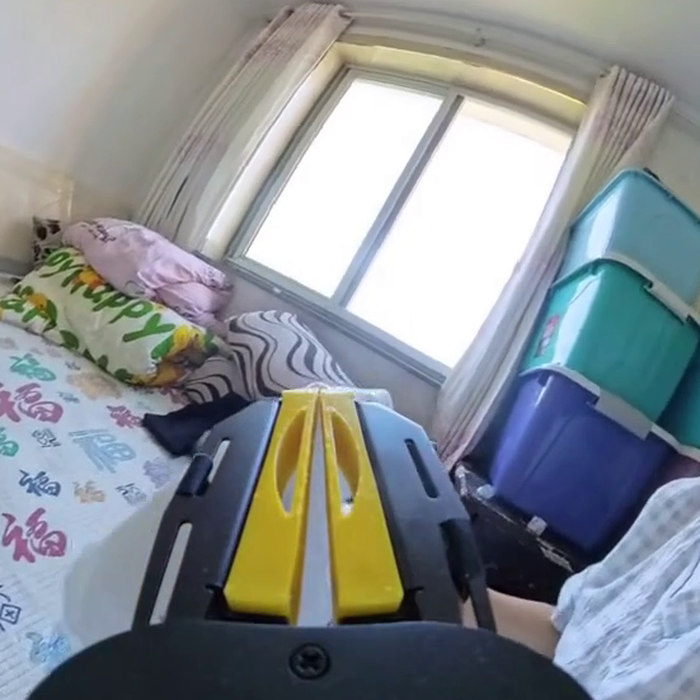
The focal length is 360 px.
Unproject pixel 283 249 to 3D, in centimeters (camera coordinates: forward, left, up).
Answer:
(203.7, 38.2, 59.5)

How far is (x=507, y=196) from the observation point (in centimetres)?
167.0

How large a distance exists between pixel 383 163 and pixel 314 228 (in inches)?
21.39

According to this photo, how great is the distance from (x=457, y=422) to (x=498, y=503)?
470 mm

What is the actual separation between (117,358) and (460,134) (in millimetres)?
2037

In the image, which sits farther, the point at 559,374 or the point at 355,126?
the point at 355,126

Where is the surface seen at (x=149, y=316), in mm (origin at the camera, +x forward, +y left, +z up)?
(1262, 785, 143)

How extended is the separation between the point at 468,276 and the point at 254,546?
1797 millimetres

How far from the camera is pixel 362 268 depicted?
1.848 metres

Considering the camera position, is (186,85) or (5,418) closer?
(5,418)

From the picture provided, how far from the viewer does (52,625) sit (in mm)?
294

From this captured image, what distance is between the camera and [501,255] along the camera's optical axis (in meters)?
1.659

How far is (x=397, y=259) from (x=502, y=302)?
2.156ft

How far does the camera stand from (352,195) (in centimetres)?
193.1

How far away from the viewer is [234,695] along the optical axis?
0.035 m

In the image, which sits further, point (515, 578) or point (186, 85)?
point (186, 85)

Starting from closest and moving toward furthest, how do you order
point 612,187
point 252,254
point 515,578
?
1. point 515,578
2. point 612,187
3. point 252,254

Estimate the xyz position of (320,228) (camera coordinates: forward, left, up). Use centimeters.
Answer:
(197.7, 16.0, 69.9)

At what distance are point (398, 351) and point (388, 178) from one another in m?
0.992

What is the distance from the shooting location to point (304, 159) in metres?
2.046

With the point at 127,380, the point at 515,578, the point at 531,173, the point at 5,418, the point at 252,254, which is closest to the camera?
the point at 5,418

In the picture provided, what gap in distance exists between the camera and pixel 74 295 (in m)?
1.223

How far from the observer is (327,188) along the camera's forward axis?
198.3cm
